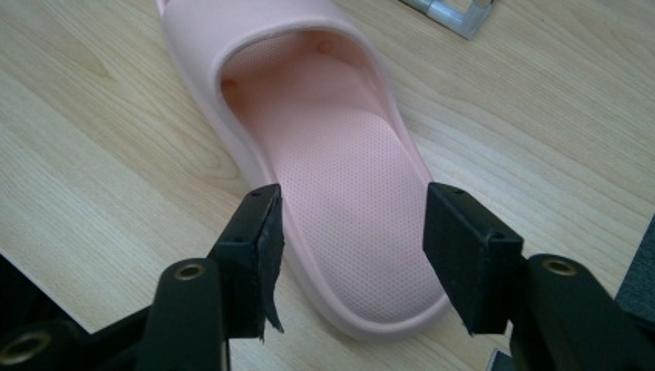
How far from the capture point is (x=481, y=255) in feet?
0.23

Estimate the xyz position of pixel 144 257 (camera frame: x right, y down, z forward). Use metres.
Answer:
(-0.107, 0.042, 0.195)

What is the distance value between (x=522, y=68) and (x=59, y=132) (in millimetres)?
311

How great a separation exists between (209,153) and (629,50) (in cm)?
29.3

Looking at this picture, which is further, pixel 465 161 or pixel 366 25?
pixel 366 25

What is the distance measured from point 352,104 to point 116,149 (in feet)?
0.50

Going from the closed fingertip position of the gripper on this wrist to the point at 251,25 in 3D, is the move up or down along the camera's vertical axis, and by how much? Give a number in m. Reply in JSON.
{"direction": "up", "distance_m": 0.073}

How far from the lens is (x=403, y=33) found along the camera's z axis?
23.6 cm

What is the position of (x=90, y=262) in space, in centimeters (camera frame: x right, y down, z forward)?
(-13.8, 4.5, 19.5)

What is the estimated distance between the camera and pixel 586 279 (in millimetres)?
64

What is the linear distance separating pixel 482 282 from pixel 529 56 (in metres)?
0.22

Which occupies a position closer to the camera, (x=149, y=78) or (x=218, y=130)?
(x=218, y=130)

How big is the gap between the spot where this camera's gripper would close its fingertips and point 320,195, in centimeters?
6.1

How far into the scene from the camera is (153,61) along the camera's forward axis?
9.09 inches

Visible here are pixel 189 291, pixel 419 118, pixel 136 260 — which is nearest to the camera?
pixel 189 291

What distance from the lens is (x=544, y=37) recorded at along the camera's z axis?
23.4 cm

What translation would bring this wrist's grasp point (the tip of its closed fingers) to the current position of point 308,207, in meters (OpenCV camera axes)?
(-0.018, 0.005, 0.059)

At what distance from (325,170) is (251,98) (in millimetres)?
70

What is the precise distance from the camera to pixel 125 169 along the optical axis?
21.0 centimetres

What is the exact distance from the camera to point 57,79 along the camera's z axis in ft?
0.75

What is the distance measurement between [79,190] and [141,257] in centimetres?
6.0

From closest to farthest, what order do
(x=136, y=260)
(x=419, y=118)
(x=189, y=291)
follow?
(x=189, y=291)
(x=136, y=260)
(x=419, y=118)

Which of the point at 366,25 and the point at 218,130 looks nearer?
the point at 218,130

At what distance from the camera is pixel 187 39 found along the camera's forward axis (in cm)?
15.9

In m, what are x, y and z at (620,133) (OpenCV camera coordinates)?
(0.189, -0.033, 0.214)

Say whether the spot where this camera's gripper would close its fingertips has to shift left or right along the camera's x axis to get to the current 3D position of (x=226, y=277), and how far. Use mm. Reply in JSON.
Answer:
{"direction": "left", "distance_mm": 30}

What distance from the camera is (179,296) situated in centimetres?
6.1
